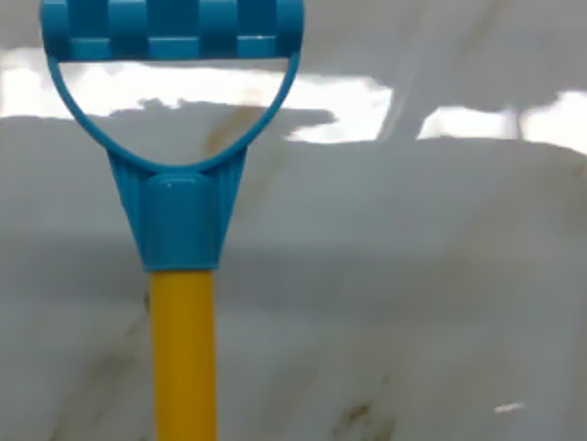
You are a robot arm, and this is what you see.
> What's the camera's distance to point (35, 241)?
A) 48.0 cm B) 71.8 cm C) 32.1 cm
C) 32.1 cm
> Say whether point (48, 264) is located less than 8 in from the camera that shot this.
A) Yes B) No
B) No
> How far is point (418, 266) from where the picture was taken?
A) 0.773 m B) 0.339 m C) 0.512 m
B) 0.339 m
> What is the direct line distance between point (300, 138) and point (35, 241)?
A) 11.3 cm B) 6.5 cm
A) 11.3 cm
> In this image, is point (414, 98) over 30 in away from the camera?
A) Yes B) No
B) No
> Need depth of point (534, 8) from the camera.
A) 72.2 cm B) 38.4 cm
B) 38.4 cm
